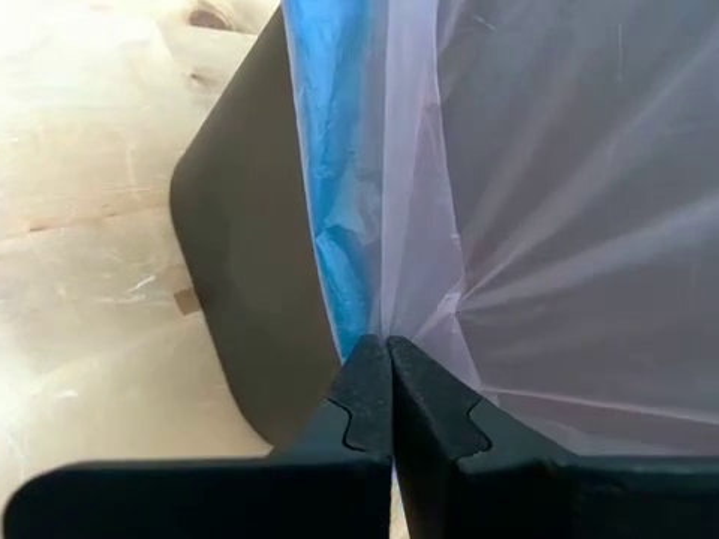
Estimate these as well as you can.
- For my depth test, please say which of the spot at pixel (155, 62) and the spot at pixel (99, 107) is the farther object. Reply in plain English.
- Looks like the spot at pixel (155, 62).
- how far away is the spot at pixel (98, 277) from the camera in this shot
Reply in plain English.
- Somewhere near 16.8 cm.
- Can you tell how far the spot at pixel (310, 382) is from the camera? Reply in plain English.
- 14.8 cm or so.
- From the camera's point of view, is the spot at pixel (232, 340) or the spot at pixel (517, 424) farther away? Reply in plain English.
- Looks like the spot at pixel (232, 340).
- How far into the scene is the spot at pixel (137, 364), counting from the camera? Reply in plain English.
- Depth: 16.8 cm.
- What is the true 3D distance from the spot at pixel (137, 364) to the spot at pixel (99, 107)? Reply in plain English.
- It comes to 10.4 cm.
- Judging from the image, how far is the spot at pixel (517, 424) from the spot at pixel (232, 340)? Reply in plain English.
- 13.6 cm or so.
